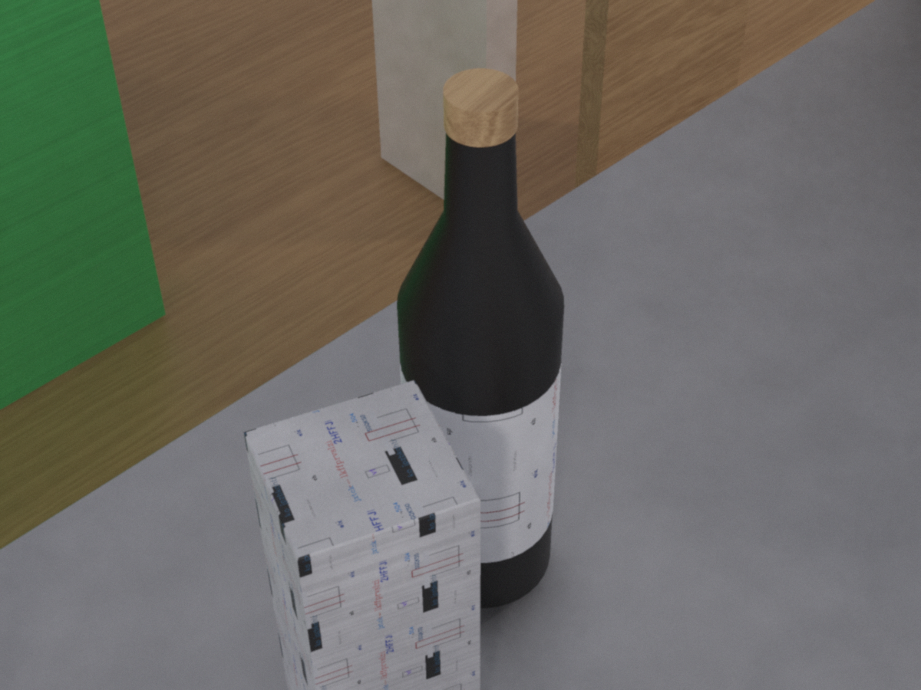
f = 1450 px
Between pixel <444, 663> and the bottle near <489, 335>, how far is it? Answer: 14.4 centimetres
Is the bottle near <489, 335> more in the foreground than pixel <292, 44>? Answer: Yep
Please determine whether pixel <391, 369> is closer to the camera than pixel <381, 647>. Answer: Nope
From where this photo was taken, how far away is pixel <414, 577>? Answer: 58.0 centimetres
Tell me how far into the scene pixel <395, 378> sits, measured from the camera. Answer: 88.2 centimetres
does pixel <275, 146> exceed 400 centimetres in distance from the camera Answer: Nope
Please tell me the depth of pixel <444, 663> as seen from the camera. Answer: 63.2 centimetres
